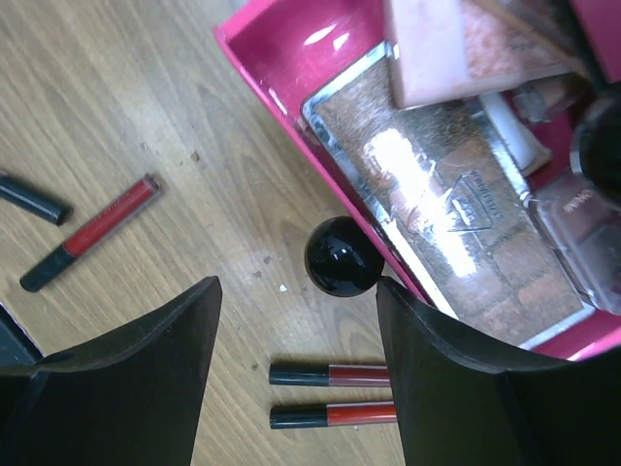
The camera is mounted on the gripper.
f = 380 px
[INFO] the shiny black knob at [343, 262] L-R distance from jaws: right by 17mm
